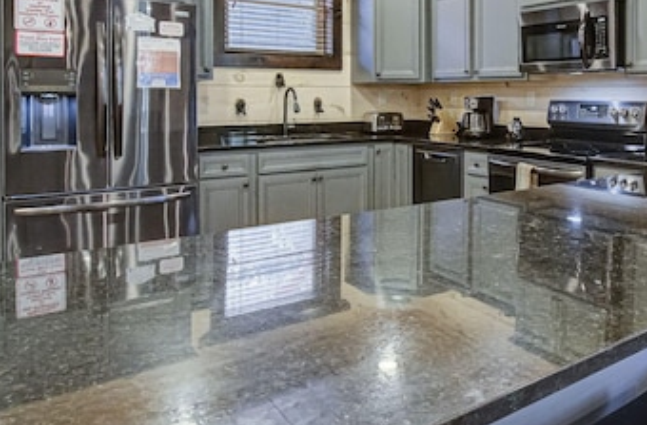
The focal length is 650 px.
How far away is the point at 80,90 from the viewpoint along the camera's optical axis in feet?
11.7

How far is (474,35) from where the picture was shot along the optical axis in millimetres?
4456

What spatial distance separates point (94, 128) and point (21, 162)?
14.3 inches

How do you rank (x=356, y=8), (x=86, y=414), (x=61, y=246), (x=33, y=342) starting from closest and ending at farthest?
(x=86, y=414) → (x=33, y=342) → (x=61, y=246) → (x=356, y=8)

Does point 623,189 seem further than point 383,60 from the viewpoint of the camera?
No

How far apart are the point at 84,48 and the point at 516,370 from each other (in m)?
3.28

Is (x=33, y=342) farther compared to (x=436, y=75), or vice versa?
(x=436, y=75)

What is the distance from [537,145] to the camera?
13.0 feet

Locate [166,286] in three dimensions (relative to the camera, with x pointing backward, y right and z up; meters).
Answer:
(-1.17, -0.26, -0.12)

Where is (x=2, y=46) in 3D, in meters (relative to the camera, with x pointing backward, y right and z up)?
(-3.44, -1.53, 0.82)

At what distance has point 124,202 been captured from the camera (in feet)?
12.2

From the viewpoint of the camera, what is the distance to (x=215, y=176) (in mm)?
4229

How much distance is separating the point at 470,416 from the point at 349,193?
4095 millimetres

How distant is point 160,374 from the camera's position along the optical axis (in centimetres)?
81

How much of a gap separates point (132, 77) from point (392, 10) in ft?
7.11

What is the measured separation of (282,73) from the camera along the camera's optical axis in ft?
16.6

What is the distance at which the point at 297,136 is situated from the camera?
16.7 feet

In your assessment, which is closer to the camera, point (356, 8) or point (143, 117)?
point (143, 117)

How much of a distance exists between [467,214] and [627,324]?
2.75ft

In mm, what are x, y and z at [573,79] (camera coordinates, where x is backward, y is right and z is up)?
(-4038, 1649, 878)

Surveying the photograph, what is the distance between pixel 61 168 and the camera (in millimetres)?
3583

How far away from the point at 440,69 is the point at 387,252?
3.73 meters

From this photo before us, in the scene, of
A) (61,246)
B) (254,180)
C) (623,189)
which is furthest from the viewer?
(254,180)
